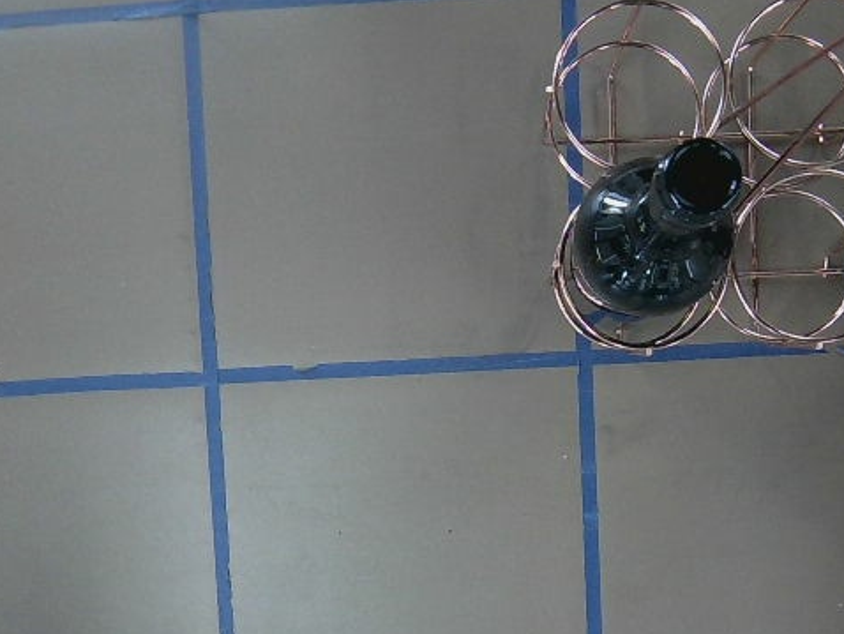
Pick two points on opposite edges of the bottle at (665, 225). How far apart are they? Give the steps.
True size: about 6.9 cm
Edges: (577, 214), (733, 235)
Apparent size = sqrt((733 - 577)^2 + (235 - 214)^2) = 157 px
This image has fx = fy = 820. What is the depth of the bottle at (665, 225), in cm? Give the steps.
Distance = focal length * true size / apparent size = 820 * 6.9 / 157 = 36.0 cm
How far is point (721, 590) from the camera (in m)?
0.53
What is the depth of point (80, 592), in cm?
54.4
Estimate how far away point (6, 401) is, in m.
0.54
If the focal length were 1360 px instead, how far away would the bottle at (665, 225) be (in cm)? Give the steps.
Distance = focal length * true size / apparent size = 1360 * 6.9 / 157 = 59.8 cm
